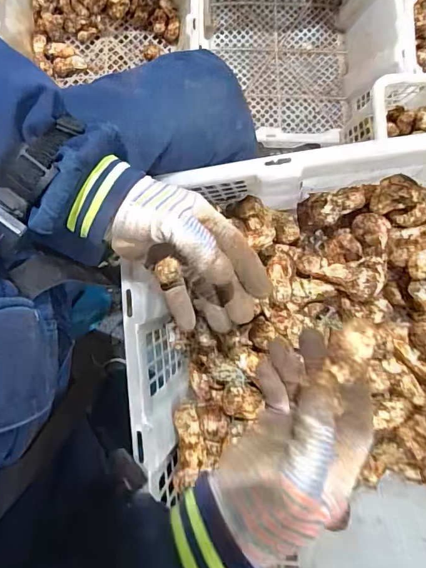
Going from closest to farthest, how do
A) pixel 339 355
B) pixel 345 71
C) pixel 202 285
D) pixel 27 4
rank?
pixel 339 355, pixel 202 285, pixel 27 4, pixel 345 71

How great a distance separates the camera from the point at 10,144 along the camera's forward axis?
0.271 metres

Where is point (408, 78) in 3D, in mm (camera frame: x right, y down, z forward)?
(247, -264, 492)

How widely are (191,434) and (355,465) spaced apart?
0.547 feet

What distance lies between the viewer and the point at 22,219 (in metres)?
0.300

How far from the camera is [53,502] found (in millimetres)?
343

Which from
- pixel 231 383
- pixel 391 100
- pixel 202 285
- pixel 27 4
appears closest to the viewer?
pixel 202 285

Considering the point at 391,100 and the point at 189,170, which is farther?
the point at 391,100

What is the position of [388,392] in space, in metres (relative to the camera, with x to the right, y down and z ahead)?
(0.177, 0.096, 0.503)

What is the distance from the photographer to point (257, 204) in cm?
44.4

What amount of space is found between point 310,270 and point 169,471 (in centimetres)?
24.0

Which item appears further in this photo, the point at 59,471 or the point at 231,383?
the point at 231,383

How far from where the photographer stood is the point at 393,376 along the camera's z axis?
49.2cm

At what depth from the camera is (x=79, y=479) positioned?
1.165ft

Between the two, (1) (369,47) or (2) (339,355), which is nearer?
(2) (339,355)

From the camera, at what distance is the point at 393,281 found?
19.13 inches

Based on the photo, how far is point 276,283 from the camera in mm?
428

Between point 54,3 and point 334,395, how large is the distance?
82.4cm

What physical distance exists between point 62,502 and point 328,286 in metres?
0.311

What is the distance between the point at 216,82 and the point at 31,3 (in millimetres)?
591

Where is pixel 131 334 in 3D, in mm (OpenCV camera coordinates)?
(-78, 37, 393)

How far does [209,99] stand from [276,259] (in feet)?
0.633

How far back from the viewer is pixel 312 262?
1.531 feet
